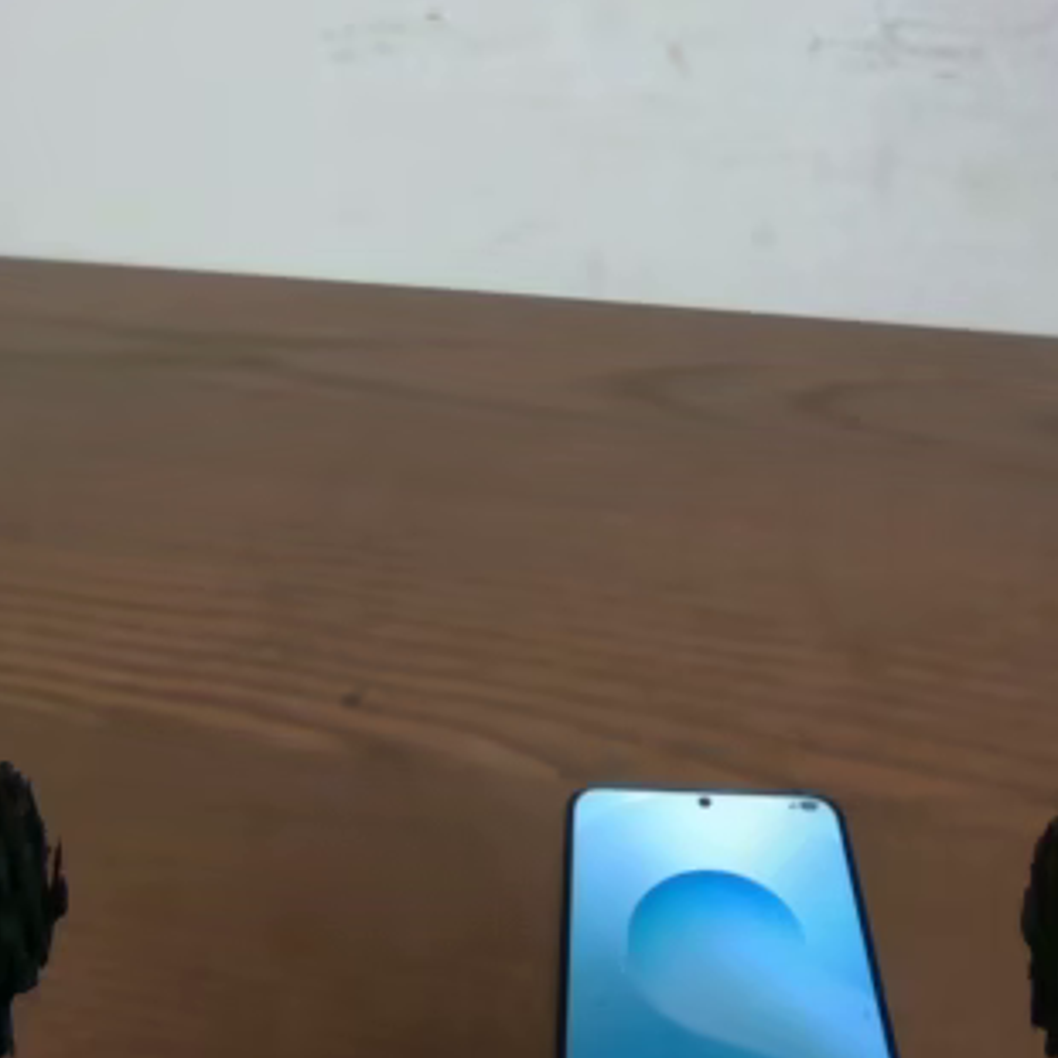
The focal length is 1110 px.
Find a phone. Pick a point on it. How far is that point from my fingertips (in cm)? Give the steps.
Where the fingertips would meet: pixel (531, 868), depth ≈ 9.5 cm
Phone: pixel (718, 940), depth ≈ 26.6 cm
Ahead = object depth − fingertip depth = 26.6 − 9.5 = 17.1 cm
Right of the fingertips ≈ 4.3 cm
Down from the fingertips ≈ 7.8 cm
Distance = √(ahead² + right² + down²) = √(17.1² + 4.3² + 7.8²) = 19.3 cm
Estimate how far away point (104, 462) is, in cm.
46.3
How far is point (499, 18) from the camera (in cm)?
55.1
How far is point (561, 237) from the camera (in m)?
0.603
